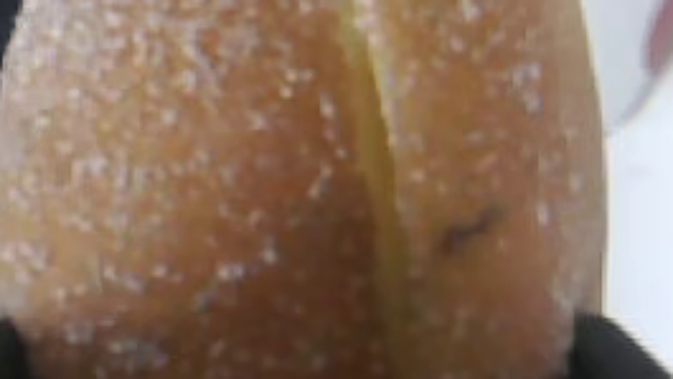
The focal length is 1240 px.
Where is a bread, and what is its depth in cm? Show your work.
Pixel: (295, 176)
Edges: (32, 347), (570, 330)
Size in the image = √((570 - 32)² + (347 - 330)²) = 538 px
Actual size ≈ 4.6 cm
Distance = focal length × actual size / size in the image = 1240 × 4.6 / 538 = 10.6 cm
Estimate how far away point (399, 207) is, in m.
0.10
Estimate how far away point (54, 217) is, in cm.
10.5
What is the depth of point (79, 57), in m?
0.10
